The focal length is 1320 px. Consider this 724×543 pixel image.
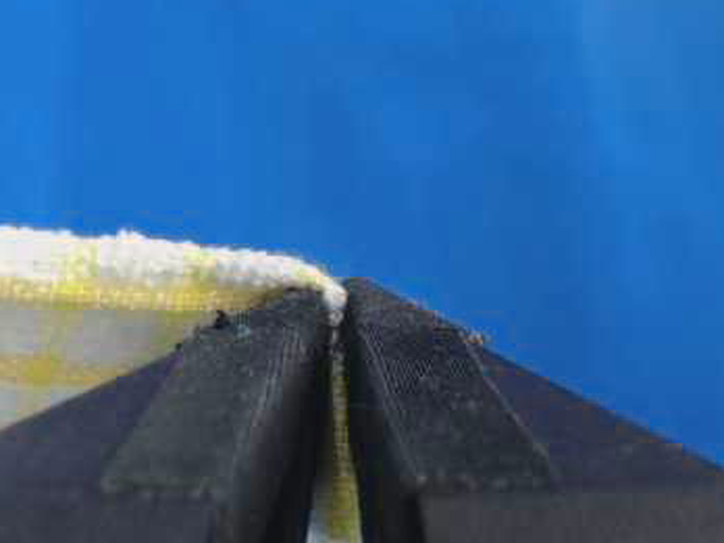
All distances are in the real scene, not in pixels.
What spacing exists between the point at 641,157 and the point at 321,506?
0.20 m

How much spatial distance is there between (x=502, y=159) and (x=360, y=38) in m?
0.04

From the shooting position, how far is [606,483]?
0.306ft

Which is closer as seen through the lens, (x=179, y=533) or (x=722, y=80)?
(x=179, y=533)

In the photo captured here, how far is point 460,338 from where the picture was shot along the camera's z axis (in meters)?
0.14

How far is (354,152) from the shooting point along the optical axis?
0.30 meters

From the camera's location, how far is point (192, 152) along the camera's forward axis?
0.29 m

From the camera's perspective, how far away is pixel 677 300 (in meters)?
0.30

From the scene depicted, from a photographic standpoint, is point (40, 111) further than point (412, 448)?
Yes

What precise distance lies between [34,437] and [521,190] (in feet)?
0.72

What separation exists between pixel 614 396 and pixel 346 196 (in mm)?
73

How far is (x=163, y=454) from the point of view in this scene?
0.322 ft

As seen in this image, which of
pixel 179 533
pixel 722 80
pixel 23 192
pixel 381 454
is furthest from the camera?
pixel 722 80

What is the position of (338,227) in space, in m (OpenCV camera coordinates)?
(-0.005, -0.010, 0.292)

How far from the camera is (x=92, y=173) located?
28.4 cm

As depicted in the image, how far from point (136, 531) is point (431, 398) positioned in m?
0.04

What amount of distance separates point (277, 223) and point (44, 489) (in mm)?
200

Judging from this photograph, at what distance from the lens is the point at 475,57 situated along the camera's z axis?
326mm

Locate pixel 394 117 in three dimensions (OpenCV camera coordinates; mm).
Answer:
(8, -36, 311)

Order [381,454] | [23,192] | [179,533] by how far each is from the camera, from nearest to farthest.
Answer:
[179,533] < [381,454] < [23,192]

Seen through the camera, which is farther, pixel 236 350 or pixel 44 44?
pixel 44 44

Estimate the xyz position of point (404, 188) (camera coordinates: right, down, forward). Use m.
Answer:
(0.010, -0.019, 0.302)

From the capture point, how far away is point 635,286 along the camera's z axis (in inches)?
11.97
